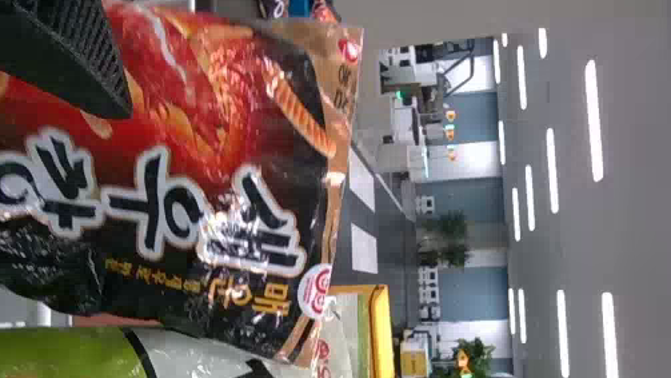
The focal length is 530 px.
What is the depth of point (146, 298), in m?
0.220
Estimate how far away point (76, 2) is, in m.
0.129
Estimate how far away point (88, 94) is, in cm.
15.1
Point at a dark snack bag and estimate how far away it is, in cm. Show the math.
Position in the image: (186, 215)
Opposite edges: (103, 311), (141, 7)
Size in the image = √((141 − 103)² + (311 − 7)²) = 306 px
True size ≈ 13.1 cm
Depth = focal length × true size / size in the image = 530 × 13.1 / 306 = 22.7 cm
